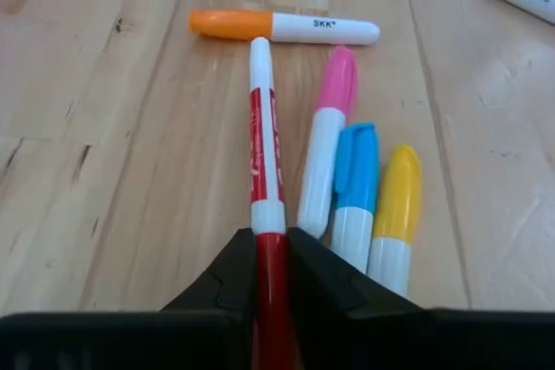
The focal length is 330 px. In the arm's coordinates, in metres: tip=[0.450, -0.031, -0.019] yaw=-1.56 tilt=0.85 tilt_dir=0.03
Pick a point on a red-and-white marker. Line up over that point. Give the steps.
Red-and-white marker: pixel (261, 144)
Going straight down, the gripper lands at: (272, 246)
Offset right in the picture: about -0.004 m
Offset up in the picture: about 0.021 m
Picture right, in the arm's axes = (cos(yaw), sin(yaw)) = (cos(-1.56), sin(-1.56)) = (0.011, -1.000)
Picture up, in the arm's axes = (-sin(yaw), cos(yaw)) = (1.000, 0.011)
Move = offset right * picture right + offset up * picture up = -0.004 * (0.011, -1.000) + 0.021 * (1.000, 0.011) = (0.021, 0.004) m
New position = tip + move = (0.450, -0.031) + (0.021, 0.004) = (0.471, -0.027) m
Length of the move = sqrt(0.021^2 + 0.004^2) = 0.021 m
Lined up before moving (within 0.02 m)? 0.021 >= 0.02, so no
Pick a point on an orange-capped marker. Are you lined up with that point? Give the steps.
Orange-capped marker: pixel (282, 25)
Going straight down, the gripper lands at: (272, 246)
Offset right in the picture: about 0.006 m
Offset up in the picture: about 0.076 m
Picture right, in the arm's axes = (cos(yaw), sin(yaw)) = (cos(-1.56), sin(-1.56)) = (0.011, -1.000)
Picture up, in the arm's axes = (-sin(yaw), cos(yaw)) = (1.000, 0.011)
Move = offset right * picture right + offset up * picture up = 0.006 * (0.011, -1.000) + 0.076 * (1.000, 0.011) = (0.076, -0.005) m
New position = tip + move = (0.450, -0.031) + (0.076, -0.005) = (0.526, -0.036) m
Length of the move = sqrt(0.076^2 + (-0.005)^2) = 0.076 m
Lined up (within 0.02 m)? 0.076 >= 0.02, so no
